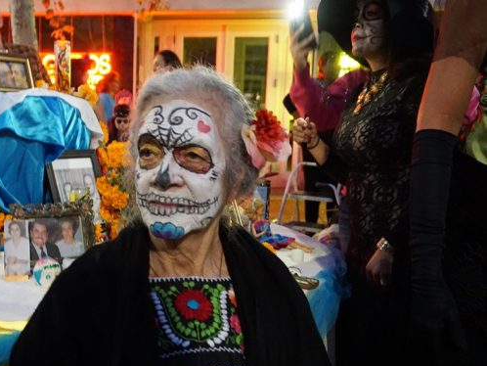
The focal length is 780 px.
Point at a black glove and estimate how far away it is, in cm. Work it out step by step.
Pixel: (430, 234)
Edges: (428, 130), (434, 332)
Size in the image = sqrt((434 - 428)**2 + (332 - 130)**2) = 202 px
Real size ~ 46.6 cm
Distance from the camera = focal length * real size / size in the image = 780 * 46.6 / 202 = 179.9 cm
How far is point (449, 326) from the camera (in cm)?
182.9
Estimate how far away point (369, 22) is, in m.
2.242
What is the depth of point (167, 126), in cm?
175.1
